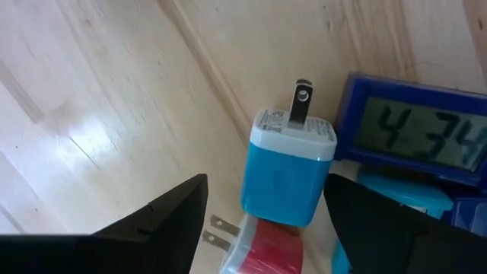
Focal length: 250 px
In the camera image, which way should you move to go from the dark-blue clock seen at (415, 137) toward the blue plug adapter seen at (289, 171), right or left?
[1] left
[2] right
1
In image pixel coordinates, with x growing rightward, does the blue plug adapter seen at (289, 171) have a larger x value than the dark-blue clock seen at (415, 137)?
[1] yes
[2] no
2
